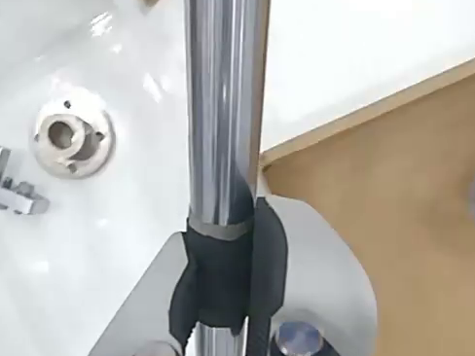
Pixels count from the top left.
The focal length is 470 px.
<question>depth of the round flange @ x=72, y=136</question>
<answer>About 32.5 centimetres from the camera.</answer>
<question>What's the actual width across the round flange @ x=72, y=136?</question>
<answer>That'd be about 5.8 centimetres.</answer>
